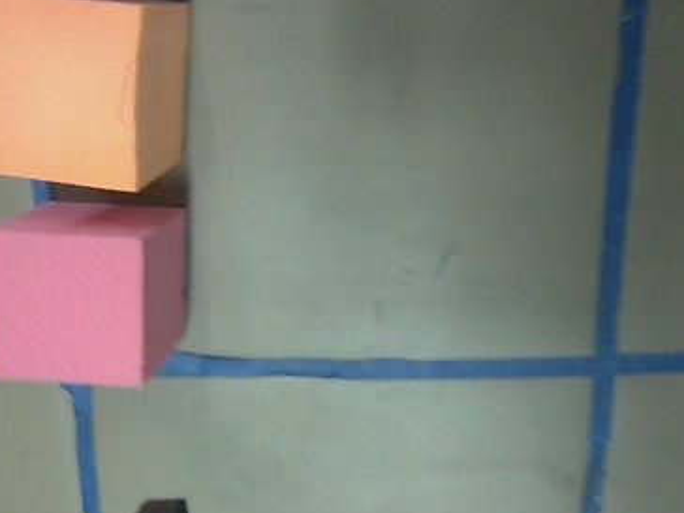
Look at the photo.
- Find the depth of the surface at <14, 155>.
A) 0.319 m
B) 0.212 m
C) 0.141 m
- A
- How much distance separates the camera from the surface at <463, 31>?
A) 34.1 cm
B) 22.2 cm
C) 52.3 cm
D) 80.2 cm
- A
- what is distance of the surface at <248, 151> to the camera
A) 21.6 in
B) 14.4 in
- B
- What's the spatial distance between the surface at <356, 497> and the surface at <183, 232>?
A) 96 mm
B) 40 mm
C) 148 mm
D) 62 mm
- C
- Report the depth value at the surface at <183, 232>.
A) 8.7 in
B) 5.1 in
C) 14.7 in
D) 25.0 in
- C
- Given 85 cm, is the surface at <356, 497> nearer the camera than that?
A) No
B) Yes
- B
